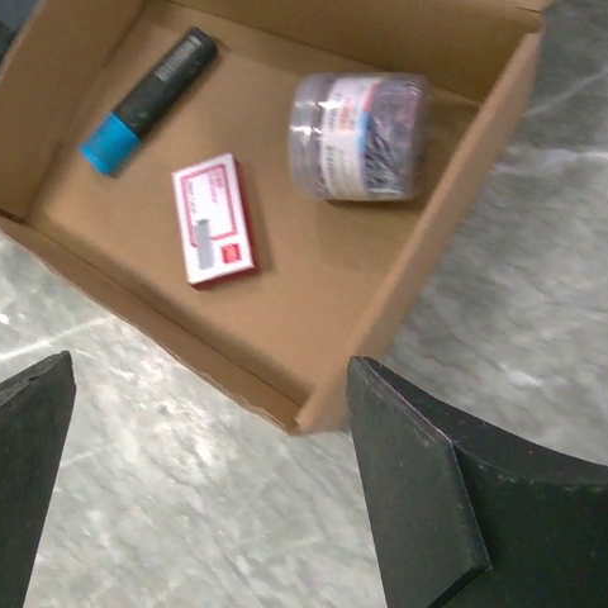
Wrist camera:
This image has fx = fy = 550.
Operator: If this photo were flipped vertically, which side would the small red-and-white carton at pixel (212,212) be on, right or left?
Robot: Left
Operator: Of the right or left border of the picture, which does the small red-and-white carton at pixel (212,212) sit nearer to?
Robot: Left
